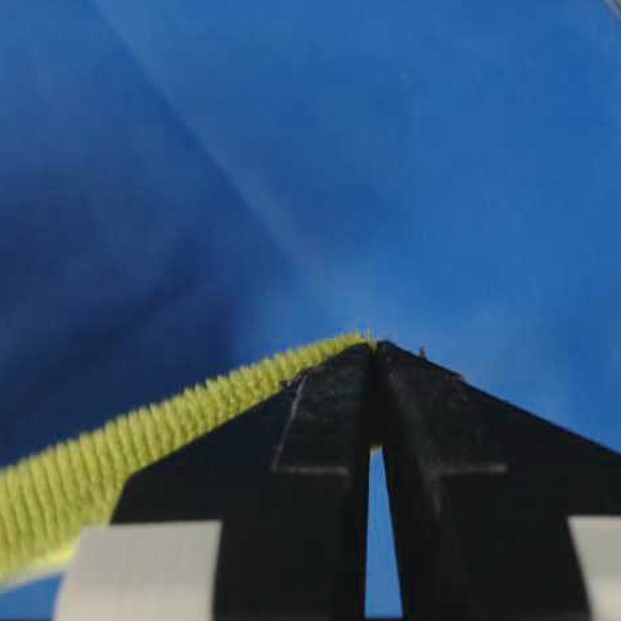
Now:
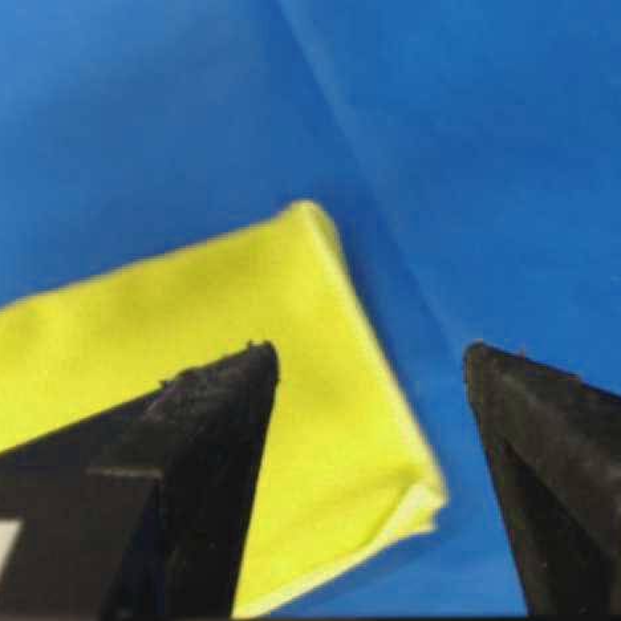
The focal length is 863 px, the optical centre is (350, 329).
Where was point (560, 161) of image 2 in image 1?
out of view
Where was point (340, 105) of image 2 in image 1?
out of view
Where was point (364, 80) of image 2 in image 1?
out of view
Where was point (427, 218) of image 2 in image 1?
[171, 74]
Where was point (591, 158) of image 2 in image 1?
out of view
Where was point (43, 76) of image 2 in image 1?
out of view
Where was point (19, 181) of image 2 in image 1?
out of view
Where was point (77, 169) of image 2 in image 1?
out of view
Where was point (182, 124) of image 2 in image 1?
out of view
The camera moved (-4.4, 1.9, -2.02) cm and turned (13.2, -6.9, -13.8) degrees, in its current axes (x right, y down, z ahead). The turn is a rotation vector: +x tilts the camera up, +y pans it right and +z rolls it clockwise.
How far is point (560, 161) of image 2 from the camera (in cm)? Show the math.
In image 1: out of view, so can't triangulate
Depth by eye: about 37.5 cm
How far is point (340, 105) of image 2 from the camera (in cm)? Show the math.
In image 1: out of view, so can't triangulate
Depth by eye: about 37.7 cm
